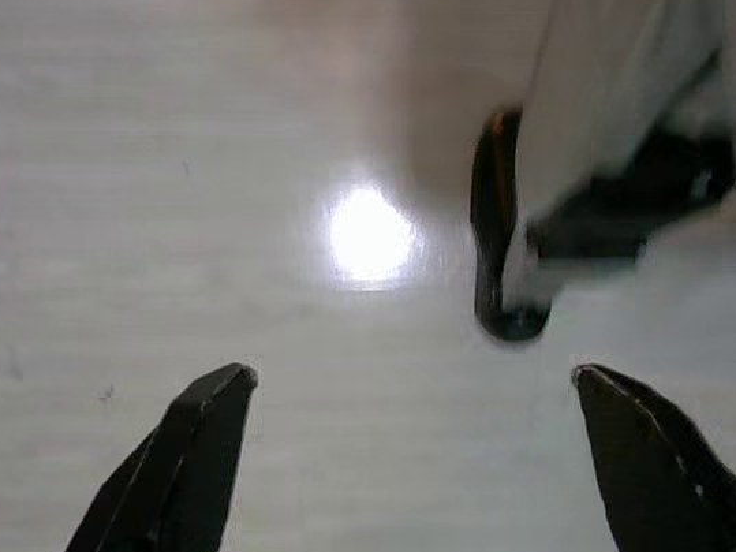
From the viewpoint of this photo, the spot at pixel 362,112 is 442 millimeters away.
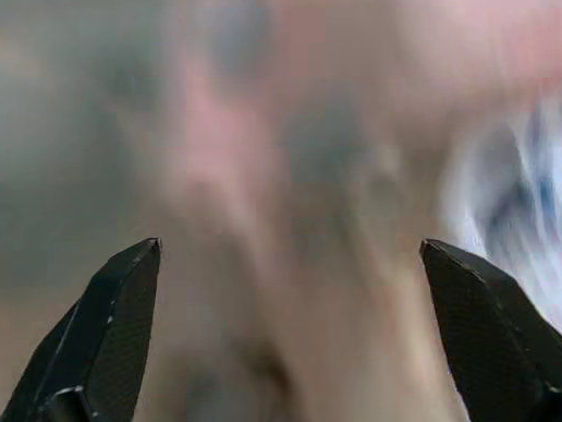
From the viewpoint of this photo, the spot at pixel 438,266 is 105 millimeters away.
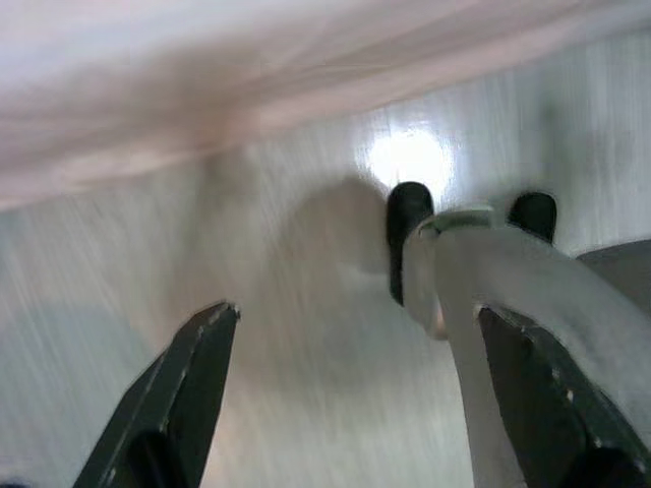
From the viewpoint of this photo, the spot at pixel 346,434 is 716 millimeters away.
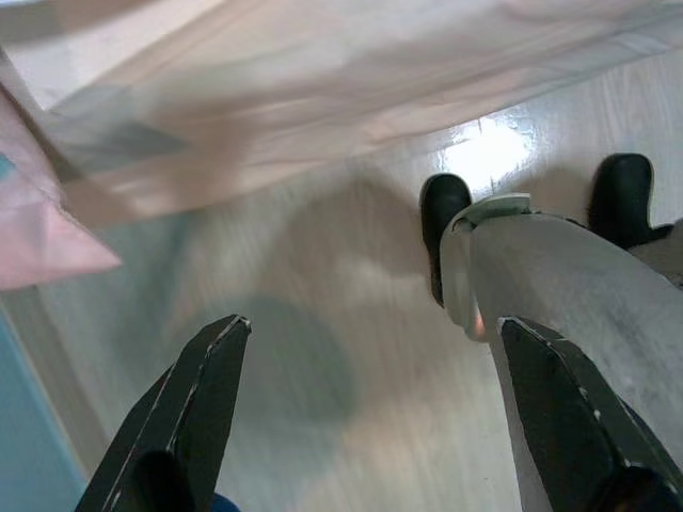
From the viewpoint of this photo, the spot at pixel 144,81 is 219 millimeters away.
